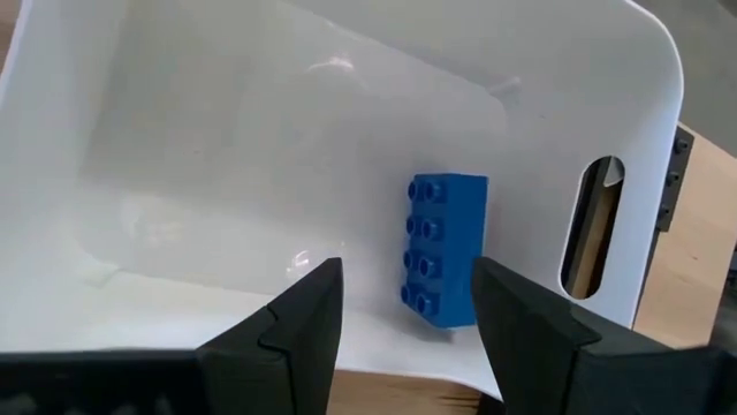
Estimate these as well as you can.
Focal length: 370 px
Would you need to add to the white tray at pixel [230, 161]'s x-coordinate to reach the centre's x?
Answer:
yes
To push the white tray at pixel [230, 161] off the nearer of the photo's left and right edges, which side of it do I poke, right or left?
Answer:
right
